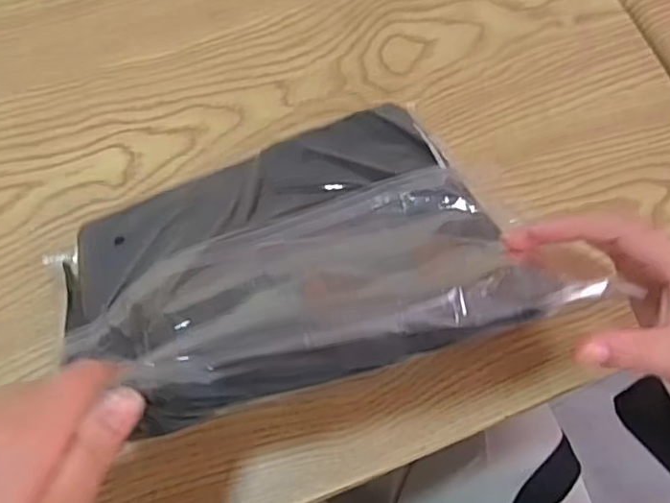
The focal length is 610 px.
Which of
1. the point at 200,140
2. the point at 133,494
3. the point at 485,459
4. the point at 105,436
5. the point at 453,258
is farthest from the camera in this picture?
the point at 485,459

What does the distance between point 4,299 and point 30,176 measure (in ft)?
0.304

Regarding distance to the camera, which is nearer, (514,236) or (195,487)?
(514,236)

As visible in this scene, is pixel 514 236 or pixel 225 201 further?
pixel 225 201

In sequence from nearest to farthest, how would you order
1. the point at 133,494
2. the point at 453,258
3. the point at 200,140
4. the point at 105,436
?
the point at 105,436 < the point at 453,258 < the point at 133,494 < the point at 200,140

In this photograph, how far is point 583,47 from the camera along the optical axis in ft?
1.602

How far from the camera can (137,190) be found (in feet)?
1.436

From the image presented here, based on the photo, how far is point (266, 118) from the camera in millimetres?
463

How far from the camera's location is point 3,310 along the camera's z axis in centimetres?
40.7

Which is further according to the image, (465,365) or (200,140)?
(200,140)

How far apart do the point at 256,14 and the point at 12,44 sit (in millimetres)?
193

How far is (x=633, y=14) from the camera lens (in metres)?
0.500

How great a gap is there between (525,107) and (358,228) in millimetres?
203

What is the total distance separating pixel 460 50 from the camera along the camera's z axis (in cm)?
48.4

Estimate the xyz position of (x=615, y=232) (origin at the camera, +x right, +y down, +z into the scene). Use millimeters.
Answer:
(135, -9, 289)

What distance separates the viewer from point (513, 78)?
47.7 cm

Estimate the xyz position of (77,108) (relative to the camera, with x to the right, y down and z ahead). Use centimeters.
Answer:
(-19.6, -10.8, 46.4)

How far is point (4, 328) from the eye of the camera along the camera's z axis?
40.2cm

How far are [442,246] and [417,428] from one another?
128 millimetres

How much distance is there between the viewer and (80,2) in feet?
1.642

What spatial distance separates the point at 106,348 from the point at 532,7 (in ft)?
1.393

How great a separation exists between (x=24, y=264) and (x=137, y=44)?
0.193 m

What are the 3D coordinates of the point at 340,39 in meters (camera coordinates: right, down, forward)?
(0.005, -0.170, 0.490)
